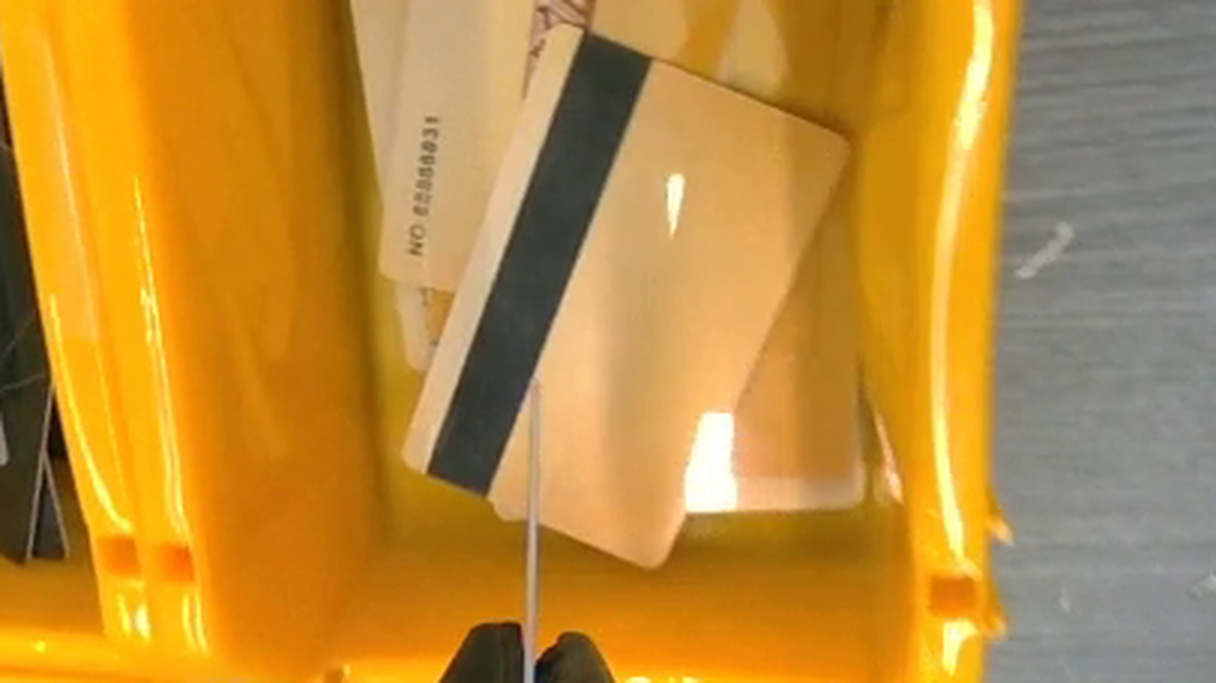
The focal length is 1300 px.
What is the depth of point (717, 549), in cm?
25.0
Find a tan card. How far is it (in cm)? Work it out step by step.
Pixel: (666, 178)
Opposite edges: (478, 242), (755, 357)
Apparent span = sqrt((755 - 478)^2 + (357 - 242)^2) = 300 px
True span: about 5.3 cm
Distance = focal length * true span / apparent span = 1300 * 5.3 / 300 = 23.0 cm
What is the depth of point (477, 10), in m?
0.22
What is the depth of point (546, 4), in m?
0.21
